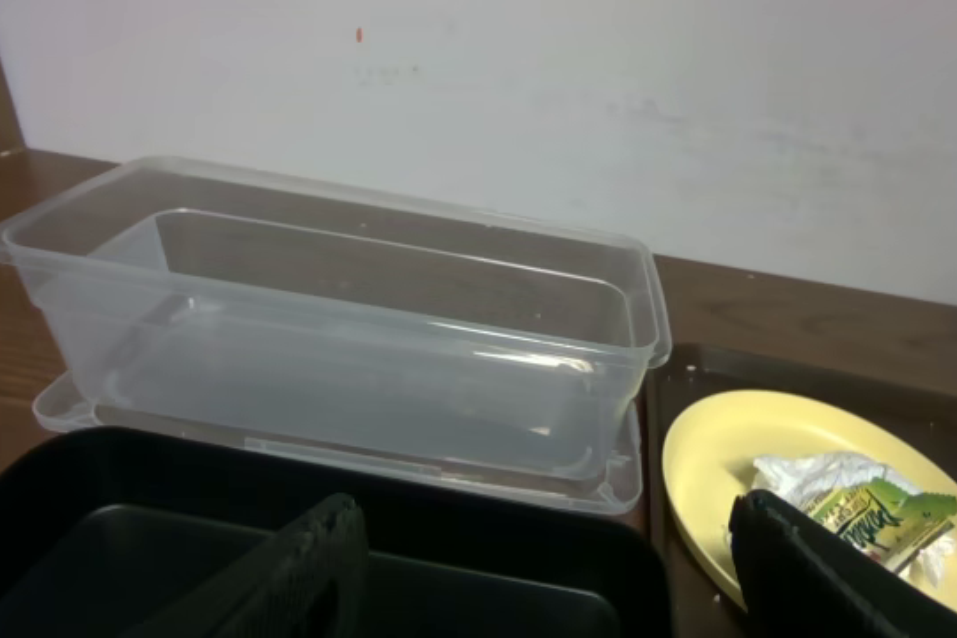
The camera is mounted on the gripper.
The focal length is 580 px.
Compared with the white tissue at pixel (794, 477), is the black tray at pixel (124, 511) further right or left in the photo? Left
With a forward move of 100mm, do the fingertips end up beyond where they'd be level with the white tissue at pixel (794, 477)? No
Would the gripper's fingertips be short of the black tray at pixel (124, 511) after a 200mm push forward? No
